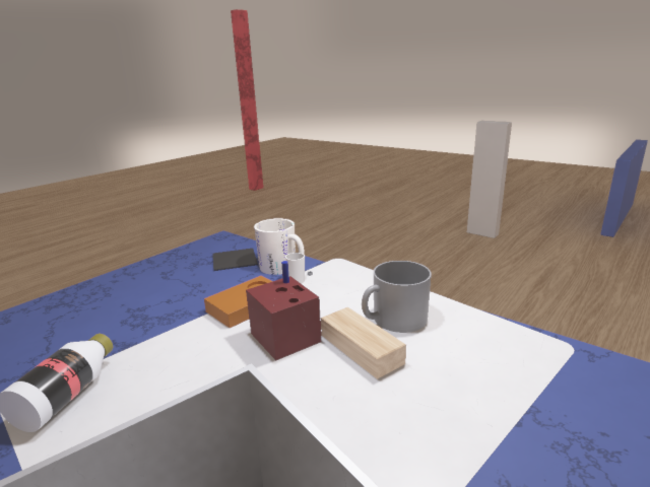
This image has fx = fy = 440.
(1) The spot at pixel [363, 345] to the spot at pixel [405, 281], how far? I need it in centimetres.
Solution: 16.9cm
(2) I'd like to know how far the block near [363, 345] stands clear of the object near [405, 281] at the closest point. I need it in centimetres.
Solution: 0.7cm
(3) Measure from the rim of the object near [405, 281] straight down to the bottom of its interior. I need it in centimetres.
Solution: 6.8cm
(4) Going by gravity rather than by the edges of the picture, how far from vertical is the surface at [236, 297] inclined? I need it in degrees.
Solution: 90°
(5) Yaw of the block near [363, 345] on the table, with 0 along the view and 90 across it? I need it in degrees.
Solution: 34°
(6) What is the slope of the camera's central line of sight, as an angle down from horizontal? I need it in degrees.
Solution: 22°
